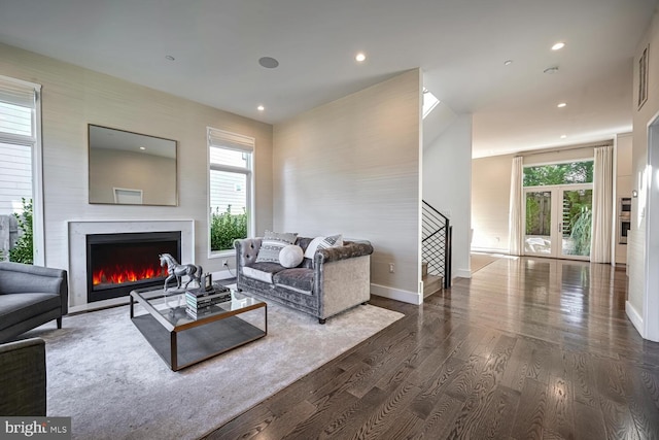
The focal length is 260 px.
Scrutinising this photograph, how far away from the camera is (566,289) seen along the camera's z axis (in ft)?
14.3

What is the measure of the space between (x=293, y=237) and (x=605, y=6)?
427cm

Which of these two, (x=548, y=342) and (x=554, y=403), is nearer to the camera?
(x=554, y=403)

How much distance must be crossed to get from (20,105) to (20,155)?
1.93 ft

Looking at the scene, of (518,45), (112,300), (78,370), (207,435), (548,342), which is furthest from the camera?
(112,300)

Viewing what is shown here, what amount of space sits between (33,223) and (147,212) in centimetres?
119

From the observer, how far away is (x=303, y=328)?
283cm

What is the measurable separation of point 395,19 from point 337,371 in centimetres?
329

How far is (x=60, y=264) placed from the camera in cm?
332

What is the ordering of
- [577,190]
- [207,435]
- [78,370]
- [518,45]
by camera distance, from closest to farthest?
[207,435], [78,370], [518,45], [577,190]

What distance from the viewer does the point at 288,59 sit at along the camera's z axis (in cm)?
332

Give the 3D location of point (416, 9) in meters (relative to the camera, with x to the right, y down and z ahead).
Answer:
(0.82, -1.98, 2.47)

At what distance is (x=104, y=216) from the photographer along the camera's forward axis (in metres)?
3.68

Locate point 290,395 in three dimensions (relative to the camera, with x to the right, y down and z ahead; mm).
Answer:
(-265, 1200, 1797)

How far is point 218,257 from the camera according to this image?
4.87 meters

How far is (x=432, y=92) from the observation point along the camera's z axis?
14.0 feet

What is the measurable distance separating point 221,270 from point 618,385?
508 cm

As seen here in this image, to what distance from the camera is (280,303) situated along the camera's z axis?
3.39 metres

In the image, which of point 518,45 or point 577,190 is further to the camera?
point 577,190

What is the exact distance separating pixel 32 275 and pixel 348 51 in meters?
4.18

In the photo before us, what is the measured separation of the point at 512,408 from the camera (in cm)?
167

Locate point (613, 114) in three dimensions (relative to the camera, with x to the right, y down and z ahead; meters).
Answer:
(5.42, -2.01, 5.01)

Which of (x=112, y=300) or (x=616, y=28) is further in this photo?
(x=112, y=300)
